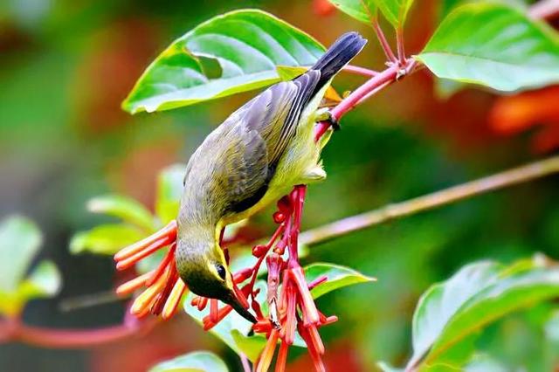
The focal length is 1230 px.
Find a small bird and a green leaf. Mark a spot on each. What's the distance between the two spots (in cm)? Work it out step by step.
Small bird: pixel (251, 168), depth ≈ 34.3 cm
Green leaf: pixel (222, 60), depth ≈ 34.5 cm
Difference across the image ≈ 3.1 cm
Depth difference = 34.5 - 34.3 = 0.2 cm
Total distance = √(difference across the image² + depth difference²) = √(3.1² + 0.2²) = 3.1 cm
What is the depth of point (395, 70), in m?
0.317
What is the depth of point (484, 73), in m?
0.327
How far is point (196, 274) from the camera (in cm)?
29.8
